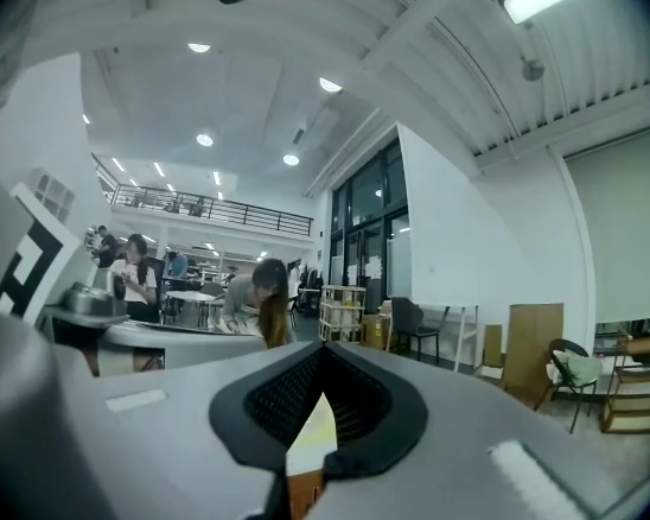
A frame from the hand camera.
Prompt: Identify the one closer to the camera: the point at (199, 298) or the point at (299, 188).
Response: The point at (199, 298).

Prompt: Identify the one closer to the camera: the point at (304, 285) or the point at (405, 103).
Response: The point at (405, 103).

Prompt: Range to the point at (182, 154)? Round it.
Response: 4.7m.

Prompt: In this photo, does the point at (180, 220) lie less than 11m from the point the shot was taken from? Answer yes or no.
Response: Yes.

